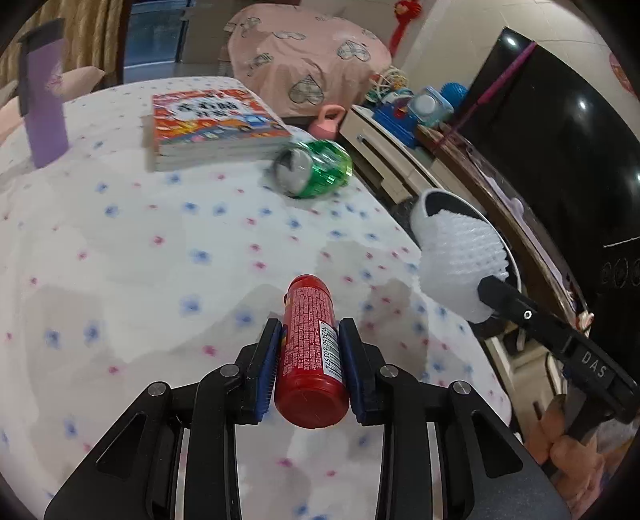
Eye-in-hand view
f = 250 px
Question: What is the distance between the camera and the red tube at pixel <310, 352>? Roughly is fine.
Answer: 9 cm

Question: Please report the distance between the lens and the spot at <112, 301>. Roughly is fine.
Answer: 13 cm

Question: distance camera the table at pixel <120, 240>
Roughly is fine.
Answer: 16 cm

